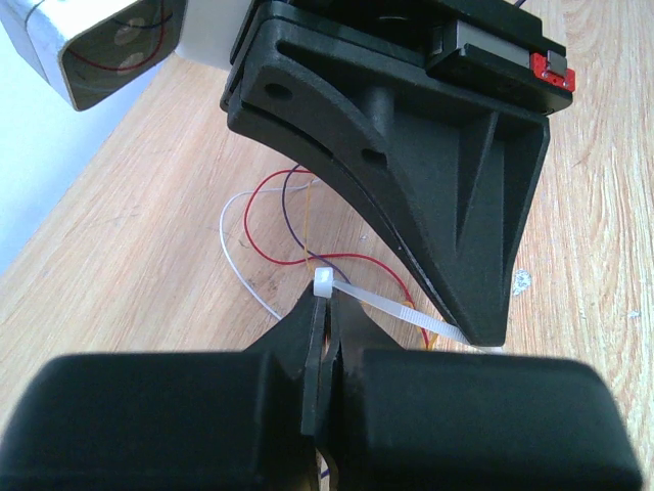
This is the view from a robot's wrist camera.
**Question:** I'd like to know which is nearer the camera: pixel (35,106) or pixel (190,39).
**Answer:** Pixel (190,39)

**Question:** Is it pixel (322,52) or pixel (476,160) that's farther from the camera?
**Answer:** Pixel (476,160)

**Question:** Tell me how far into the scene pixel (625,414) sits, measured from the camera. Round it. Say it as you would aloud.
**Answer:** Seventeen centimetres

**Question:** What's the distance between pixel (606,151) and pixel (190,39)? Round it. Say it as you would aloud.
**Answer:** Twenty-six centimetres

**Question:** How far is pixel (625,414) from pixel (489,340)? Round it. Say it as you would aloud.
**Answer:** Nine centimetres

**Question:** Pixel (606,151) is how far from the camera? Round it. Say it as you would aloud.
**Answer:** Twenty-five centimetres

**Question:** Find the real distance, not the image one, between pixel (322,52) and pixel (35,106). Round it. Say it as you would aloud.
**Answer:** Fifty-nine centimetres

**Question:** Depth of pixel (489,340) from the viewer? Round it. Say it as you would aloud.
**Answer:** Thirteen centimetres

